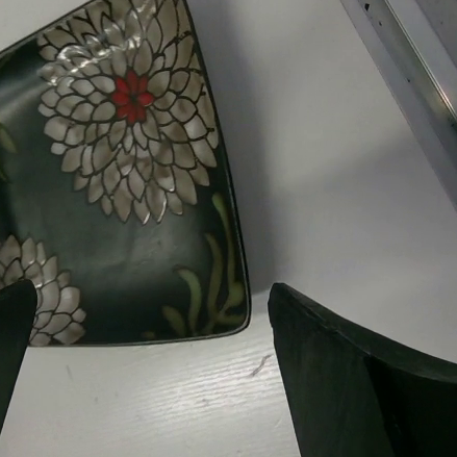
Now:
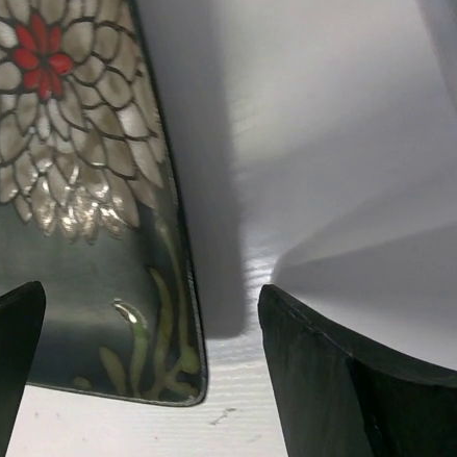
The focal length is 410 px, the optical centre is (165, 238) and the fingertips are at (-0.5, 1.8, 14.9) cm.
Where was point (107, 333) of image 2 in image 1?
[168, 293]
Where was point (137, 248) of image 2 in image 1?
[195, 219]
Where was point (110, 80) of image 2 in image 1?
[180, 104]
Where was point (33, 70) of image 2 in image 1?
[125, 105]
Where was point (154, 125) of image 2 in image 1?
[211, 123]
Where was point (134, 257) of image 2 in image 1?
[192, 227]
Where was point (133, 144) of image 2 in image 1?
[195, 143]
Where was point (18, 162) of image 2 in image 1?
[106, 170]
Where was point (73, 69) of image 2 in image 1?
[153, 101]
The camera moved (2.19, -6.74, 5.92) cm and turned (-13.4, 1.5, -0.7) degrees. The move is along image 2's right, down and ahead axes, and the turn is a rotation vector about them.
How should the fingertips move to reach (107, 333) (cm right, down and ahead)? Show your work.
Match in image 1: (168, 293)
Lens distortion: small
With the camera's turn undone = (168, 293) rotated by (13.4, -1.5, 0.7) degrees = (157, 197)
Disparity in y = 197 − 333 = -136 px
Pixels from centre = 197 − 238 = -41 px
Depth = (focal length × move down − pixels from centre × move ahead) ÷ disparity = (410 × (-6.74) − (-41) × 5.92) ÷ (-136) = (-2763.4 − (-242.72)) ÷ (-136) = -2520.68 ÷ (-136) = 18.5 cm
Right of the camera = (x − centre x) × depth ÷ focal length = (107 − 165) × 18.5 ÷ 410 = -2.6 cm
Down from the camera = (y − centre y) × depth ÷ focal length = (333 − 238) × 18.5 ÷ 410 = 4.3 cm
From the fingertips = (right, down, depth) − fingertips = (-2.6, 4.3, 18.5) − (-0.5, 1.8, 14.9) = (-2.1, 2.5, 3.6) cm
Would the fingertips close on that exact spot? no
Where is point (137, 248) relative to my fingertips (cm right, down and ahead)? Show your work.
Match in image 1: (195, 219)
Lens distortion: small
With the camera's turn undone = (195, 219) rotated by (13.4, -1.5, 0.7) degrees = (186, 120)
Disparity in y = 120 − 248 = -128 px
Pixels from centre = 120 − 238 = -118 px
Depth = (focal length × move down − pixels from centre × move ahead) ÷ disparity = (410 × (-6.74) − (-118) × 5.92) ÷ (-128) = (-2763.4 − (-698.56)) ÷ (-128) = -2064.84 ÷ (-128) = 16.1 cm
Right of the camera = (x − centre x) × depth ÷ focal length = (137 − 165) × 16.1 ÷ 410 = -1.1 cm
Down from the camera = (y − centre y) × depth ÷ focal length = (248 − 238) × 16.1 ÷ 410 = 0.4 cm
From the fingertips = (right, down, depth) − fingertips = (-1.1, 0.4, 16.1) − (-0.5, 1.8, 14.9) = (-0.6, -1.4, 1.2) cm
Would the fingertips close on that exact spot? no
